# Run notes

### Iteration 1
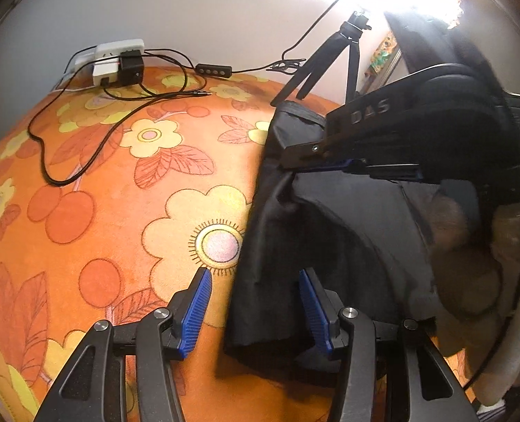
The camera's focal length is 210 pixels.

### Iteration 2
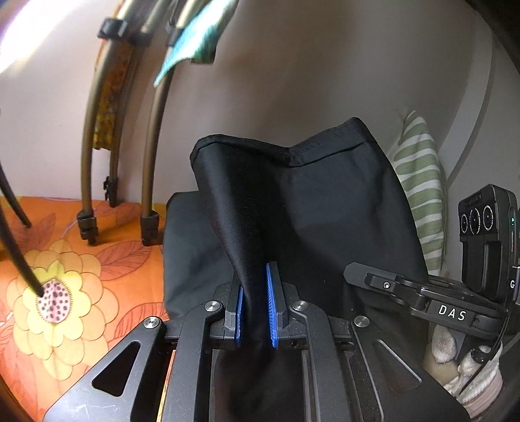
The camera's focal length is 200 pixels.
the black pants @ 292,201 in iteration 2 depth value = 16.2 centimetres.
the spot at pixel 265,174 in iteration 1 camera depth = 17.5 centimetres.
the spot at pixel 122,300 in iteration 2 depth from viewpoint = 15.9 centimetres.
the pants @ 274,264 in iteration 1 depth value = 12.4 centimetres.
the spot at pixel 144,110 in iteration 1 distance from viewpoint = 20.6 centimetres.
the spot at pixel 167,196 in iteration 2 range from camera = 30.1 centimetres.
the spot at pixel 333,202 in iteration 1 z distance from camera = 17.7 centimetres.
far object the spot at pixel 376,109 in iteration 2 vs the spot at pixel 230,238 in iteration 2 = The spot at pixel 376,109 in iteration 2.
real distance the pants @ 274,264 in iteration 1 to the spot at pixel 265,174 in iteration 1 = 8.1 centimetres.
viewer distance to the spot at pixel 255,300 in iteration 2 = 9.4 centimetres.
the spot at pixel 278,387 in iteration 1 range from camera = 9.0 centimetres.
